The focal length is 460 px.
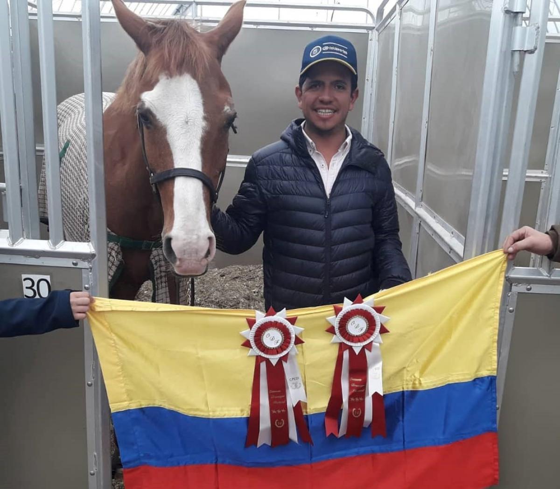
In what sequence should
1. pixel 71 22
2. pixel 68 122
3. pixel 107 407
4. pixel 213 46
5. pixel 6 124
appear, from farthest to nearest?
pixel 71 22 → pixel 68 122 → pixel 213 46 → pixel 107 407 → pixel 6 124

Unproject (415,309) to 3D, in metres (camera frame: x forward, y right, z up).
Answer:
(1.46, 0.43, -0.21)

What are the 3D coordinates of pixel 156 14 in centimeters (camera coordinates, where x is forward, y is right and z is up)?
(844, -225, 420)

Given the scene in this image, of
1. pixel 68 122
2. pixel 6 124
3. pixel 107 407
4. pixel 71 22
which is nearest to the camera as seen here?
pixel 6 124

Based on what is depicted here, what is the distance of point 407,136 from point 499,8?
1658 millimetres

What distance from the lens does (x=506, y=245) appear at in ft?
4.55

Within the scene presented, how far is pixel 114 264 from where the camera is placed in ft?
7.07

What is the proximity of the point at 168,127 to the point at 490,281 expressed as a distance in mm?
1135

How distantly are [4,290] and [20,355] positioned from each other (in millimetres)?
225

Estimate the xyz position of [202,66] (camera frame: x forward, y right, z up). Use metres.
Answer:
(1.62, -0.27, 0.62)

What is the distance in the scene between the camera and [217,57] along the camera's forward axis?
73.7 inches

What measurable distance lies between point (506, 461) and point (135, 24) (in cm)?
201

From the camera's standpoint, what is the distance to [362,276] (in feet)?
5.87

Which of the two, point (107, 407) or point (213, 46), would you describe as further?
point (213, 46)

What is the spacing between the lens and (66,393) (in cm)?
148

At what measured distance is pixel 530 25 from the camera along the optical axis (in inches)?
51.3

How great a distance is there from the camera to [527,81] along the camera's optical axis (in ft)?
4.37

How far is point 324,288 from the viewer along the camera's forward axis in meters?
1.75

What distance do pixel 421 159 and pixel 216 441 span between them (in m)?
1.85

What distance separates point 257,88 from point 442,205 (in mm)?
3085

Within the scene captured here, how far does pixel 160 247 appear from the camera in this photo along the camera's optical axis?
2273mm

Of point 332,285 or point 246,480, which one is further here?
point 332,285

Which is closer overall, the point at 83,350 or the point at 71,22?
the point at 83,350
